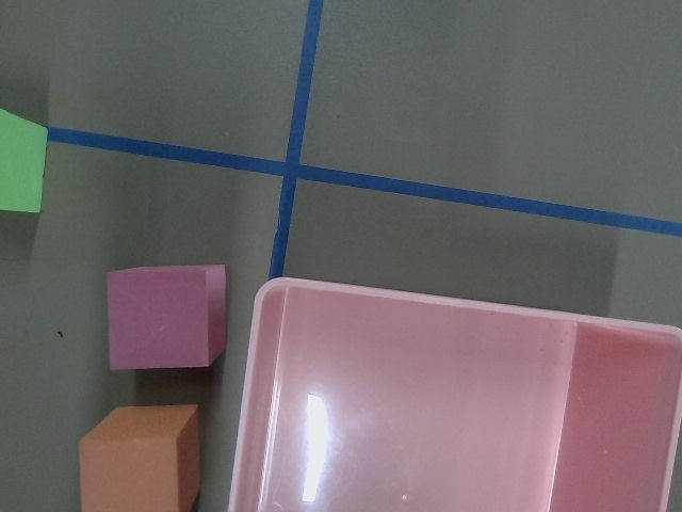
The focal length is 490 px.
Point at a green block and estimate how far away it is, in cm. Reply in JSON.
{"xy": [22, 138], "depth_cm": 32.5}
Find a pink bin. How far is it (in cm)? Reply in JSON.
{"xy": [391, 400], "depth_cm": 37.4}
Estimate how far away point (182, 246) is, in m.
0.362
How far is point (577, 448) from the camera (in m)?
0.363
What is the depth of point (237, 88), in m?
0.358
